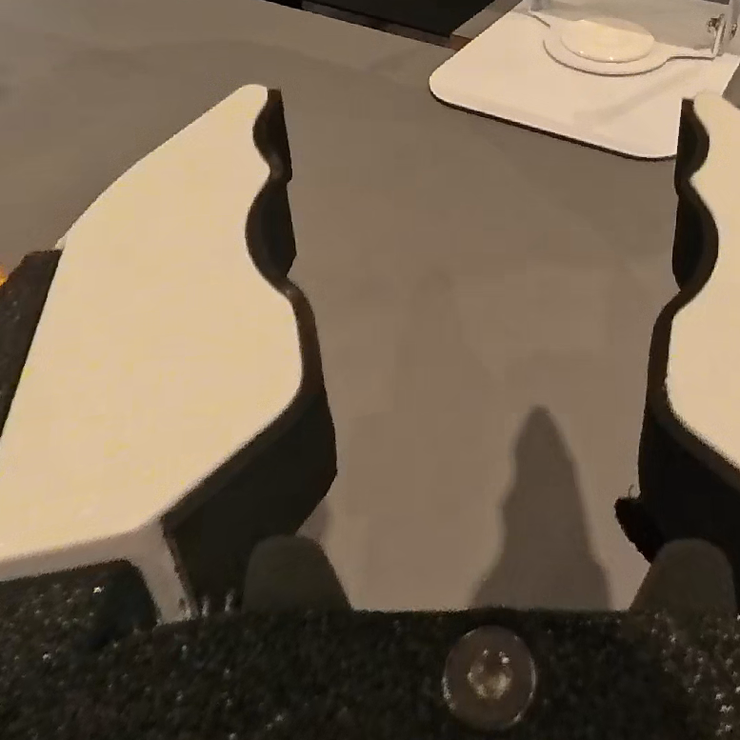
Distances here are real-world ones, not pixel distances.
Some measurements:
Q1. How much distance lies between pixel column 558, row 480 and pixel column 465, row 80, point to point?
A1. Straight line: 0.275 meters.

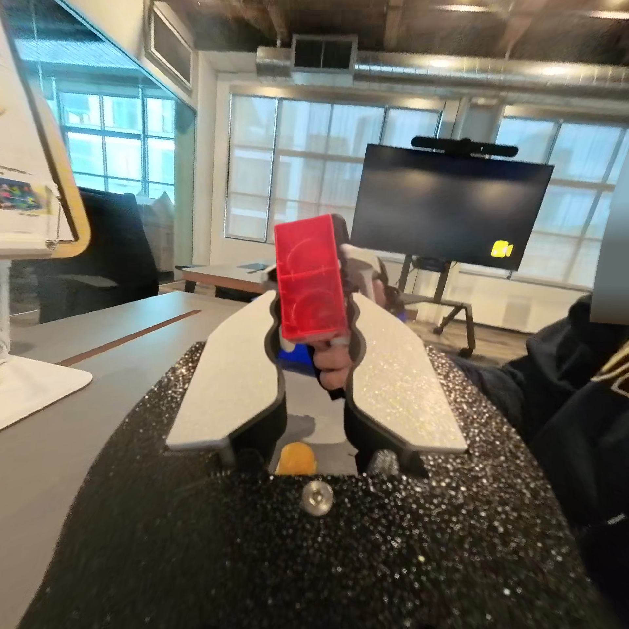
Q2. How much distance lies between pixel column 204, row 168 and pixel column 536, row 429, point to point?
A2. Straight line: 4.723 meters.

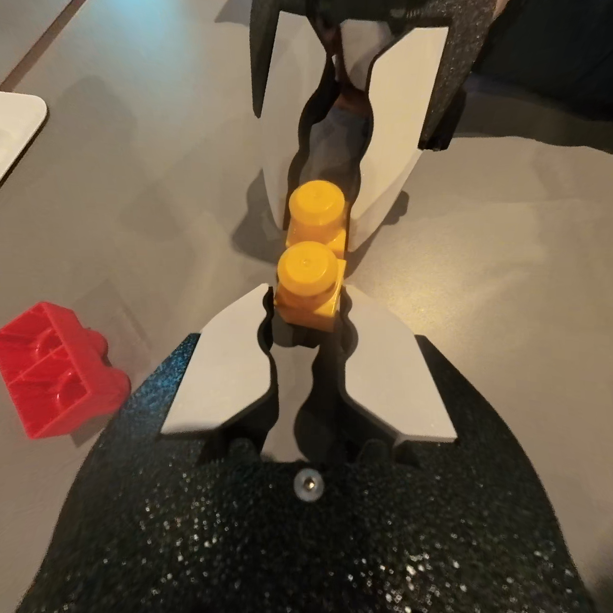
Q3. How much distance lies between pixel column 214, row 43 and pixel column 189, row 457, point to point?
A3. Straight line: 0.363 meters.

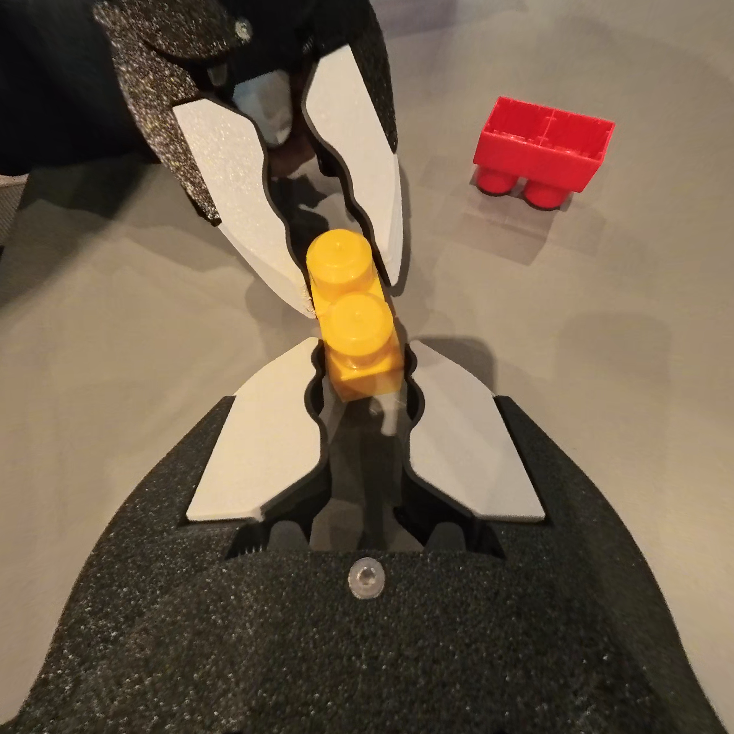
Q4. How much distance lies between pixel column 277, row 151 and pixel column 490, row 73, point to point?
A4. Straight line: 0.203 meters.

